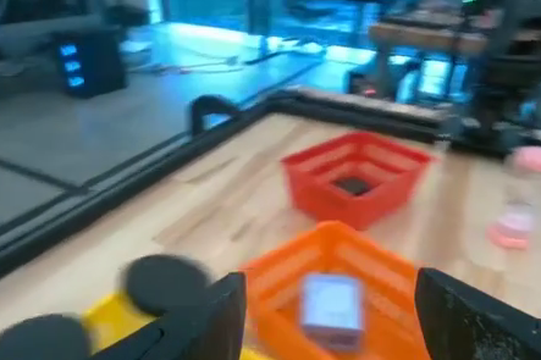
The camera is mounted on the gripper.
(1) Can you estimate how wide the light-blue block at <334, 311> actually is?
1. 2.2 centimetres
2. 4.5 centimetres
3. 6.5 centimetres
4. 3.2 centimetres
Solution: 2.
(2) the depth at the light-blue block at <334, 311>?
1. 17.9 centimetres
2. 29.1 centimetres
Solution: 2.
